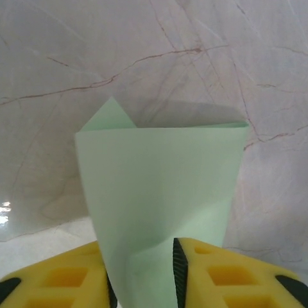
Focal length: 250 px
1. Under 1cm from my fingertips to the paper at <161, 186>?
no
